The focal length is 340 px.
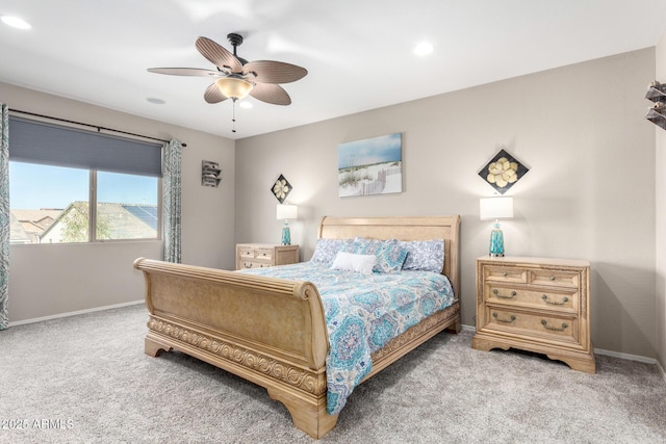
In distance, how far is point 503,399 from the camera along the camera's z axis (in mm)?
2234

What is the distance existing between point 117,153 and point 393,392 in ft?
15.4

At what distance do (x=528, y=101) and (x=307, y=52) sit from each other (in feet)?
7.50

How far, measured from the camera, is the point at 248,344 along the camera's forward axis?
2.26 meters

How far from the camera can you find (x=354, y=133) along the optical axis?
15.5ft

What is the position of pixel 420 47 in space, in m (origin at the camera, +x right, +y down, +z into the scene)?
(0.77, -1.52, 2.96)

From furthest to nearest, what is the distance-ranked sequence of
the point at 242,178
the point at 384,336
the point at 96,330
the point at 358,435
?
1. the point at 242,178
2. the point at 96,330
3. the point at 384,336
4. the point at 358,435

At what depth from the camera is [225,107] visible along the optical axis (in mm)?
4582

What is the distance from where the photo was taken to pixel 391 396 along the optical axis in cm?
228

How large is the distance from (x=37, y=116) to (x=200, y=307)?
343 centimetres

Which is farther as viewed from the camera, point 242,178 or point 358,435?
point 242,178

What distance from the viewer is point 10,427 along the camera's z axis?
6.36 feet

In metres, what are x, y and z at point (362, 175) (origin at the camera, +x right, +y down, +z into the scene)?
(0.40, -0.64, 4.62)

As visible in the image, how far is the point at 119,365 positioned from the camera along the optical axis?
279 centimetres

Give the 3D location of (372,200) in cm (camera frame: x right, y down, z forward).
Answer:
(52, -29, 457)

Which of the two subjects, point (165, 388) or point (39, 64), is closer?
point (165, 388)

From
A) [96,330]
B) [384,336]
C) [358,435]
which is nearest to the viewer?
[358,435]

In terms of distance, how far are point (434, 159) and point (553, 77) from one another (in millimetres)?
1375

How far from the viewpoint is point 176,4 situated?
2418mm

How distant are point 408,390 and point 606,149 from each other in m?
2.78

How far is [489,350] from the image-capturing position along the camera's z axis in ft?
10.2

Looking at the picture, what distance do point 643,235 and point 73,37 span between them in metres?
5.15

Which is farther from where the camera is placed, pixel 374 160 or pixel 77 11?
pixel 374 160
